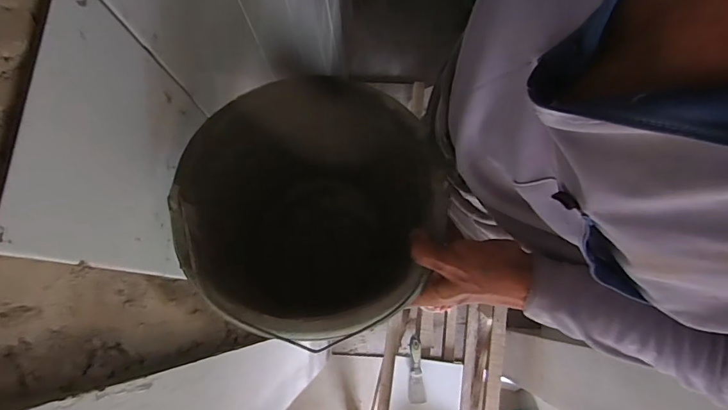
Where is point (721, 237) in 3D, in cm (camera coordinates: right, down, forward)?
(16.4, 1.5, 19.6)

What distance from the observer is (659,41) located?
0.635 ft

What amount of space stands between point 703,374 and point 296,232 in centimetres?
41.8

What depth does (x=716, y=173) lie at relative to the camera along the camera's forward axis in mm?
182

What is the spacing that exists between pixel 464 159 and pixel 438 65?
2.047 m

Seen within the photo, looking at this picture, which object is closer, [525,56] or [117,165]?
[525,56]

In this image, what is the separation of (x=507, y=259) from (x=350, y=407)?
69.86 inches

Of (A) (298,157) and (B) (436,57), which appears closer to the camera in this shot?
(A) (298,157)

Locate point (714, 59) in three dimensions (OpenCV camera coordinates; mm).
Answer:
(140, -58, 170)

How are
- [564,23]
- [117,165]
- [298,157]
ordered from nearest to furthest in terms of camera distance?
1. [564,23]
2. [117,165]
3. [298,157]

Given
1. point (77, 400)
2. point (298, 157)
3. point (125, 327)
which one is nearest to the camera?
point (77, 400)

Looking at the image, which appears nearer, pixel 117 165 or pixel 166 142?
pixel 117 165

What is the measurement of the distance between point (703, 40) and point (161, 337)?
509 millimetres

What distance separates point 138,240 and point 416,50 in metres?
2.141

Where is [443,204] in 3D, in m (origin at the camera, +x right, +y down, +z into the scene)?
(0.077, 0.000, 0.416)

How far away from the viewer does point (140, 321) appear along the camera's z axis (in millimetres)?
426

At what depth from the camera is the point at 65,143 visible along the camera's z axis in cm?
29.3

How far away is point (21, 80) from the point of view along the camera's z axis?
0.885 feet

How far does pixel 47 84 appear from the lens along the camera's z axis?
277 millimetres

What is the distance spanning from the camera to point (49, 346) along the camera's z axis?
0.307 meters

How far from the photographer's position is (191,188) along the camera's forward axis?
44.5 centimetres

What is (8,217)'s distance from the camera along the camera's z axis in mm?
255

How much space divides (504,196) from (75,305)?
36.1 centimetres
